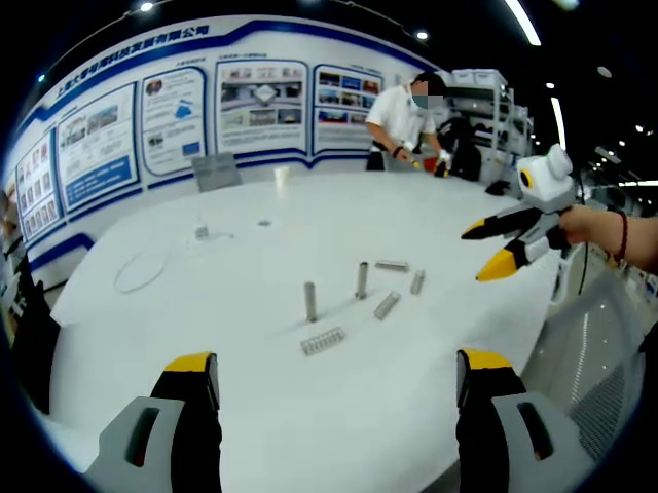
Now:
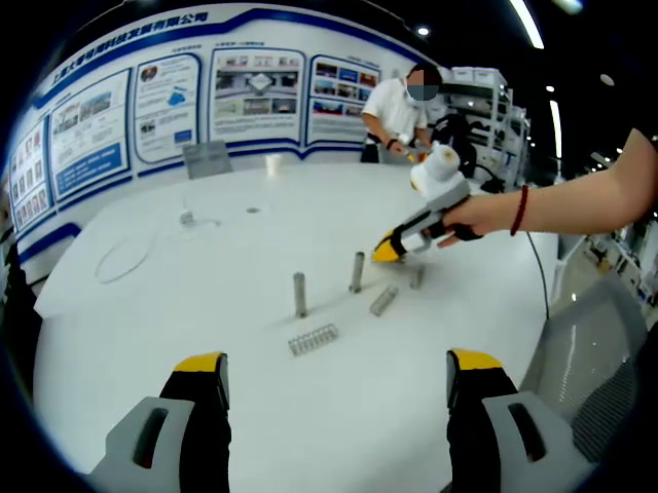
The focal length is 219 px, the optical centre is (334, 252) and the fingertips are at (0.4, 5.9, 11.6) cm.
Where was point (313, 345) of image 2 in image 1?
[323, 346]
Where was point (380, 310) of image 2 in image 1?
[383, 314]
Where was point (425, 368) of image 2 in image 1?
[426, 365]
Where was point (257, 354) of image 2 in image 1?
[271, 356]
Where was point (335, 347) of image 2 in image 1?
[343, 348]
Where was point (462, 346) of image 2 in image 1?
[470, 346]
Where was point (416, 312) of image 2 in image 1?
[418, 315]
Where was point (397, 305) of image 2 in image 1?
[399, 309]
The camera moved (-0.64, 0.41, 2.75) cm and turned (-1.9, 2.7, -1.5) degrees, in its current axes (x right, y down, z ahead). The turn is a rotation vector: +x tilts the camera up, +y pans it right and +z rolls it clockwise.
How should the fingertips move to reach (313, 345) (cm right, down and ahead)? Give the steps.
Match in image 1: (323, 346)
Lens distortion: small
Without the rotation = (323, 346) rotated by (1.9, -2.7, 1.5) degrees = (310, 337)
Parallax in y = 337 - 345 = -8 px, too small to triangulate
Depth by eye ~ 21.3 cm
Right of the camera ~ -2.2 cm
Down from the camera ~ 9.7 cm
From the fingertips = (right, down, depth) - fingertips = (-2.2, 9.7, 21.3) - (0.4, 5.9, 11.6) = (-2.6, 3.8, 9.7) cm
Would the fingertips close on that exact spot? no
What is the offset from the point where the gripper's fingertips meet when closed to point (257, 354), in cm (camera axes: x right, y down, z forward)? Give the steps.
Match in image 1: (271, 356)
Lens distortion: too large to triangulate
Depth by eye ~ 19.5 cm
Right of the camera ~ -7.8 cm
Down from the camera ~ 10.5 cm
From the fingertips = (right, down, depth) - fingertips = (-7.8, 10.5, 19.5) - (0.4, 5.9, 11.6) = (-8.2, 4.6, 7.9) cm
Would the fingertips close on that exact spot? no
